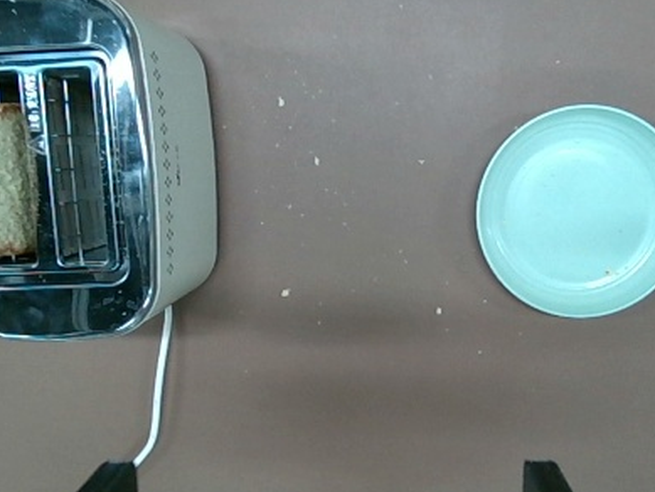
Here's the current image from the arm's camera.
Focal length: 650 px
[request] Could you estimate how far the spot at (448, 477) is from the camera (metres)?
[reply] Approx. 0.664 m.
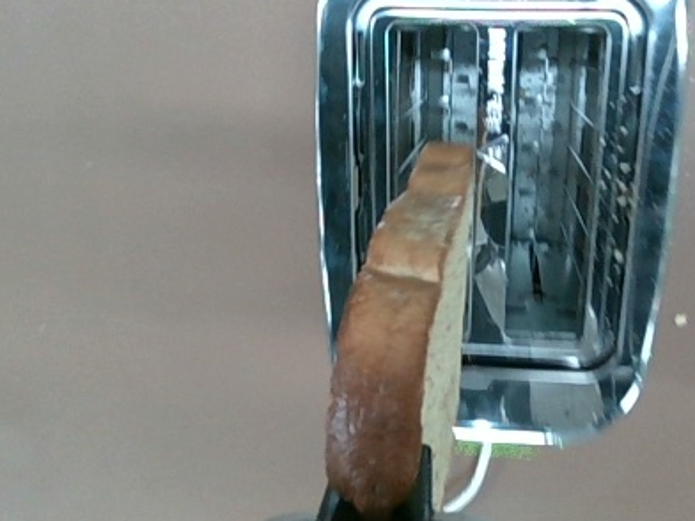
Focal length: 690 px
[request] Could you estimate how far the spot at (41, 135) is from the camera (metres)?
[reply] Approx. 0.524 m.
